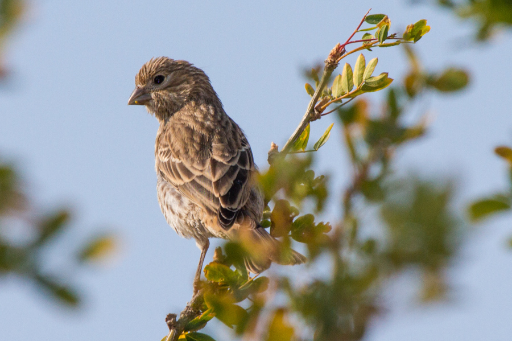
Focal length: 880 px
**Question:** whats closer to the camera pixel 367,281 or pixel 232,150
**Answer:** pixel 367,281

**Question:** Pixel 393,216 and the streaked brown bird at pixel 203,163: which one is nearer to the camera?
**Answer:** pixel 393,216

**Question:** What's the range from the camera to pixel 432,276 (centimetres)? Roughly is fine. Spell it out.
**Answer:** eighteen centimetres

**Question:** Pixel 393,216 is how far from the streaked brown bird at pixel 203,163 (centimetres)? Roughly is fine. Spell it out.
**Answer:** twenty-four centimetres

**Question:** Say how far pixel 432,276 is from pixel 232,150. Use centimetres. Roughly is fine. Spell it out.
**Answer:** twenty-five centimetres

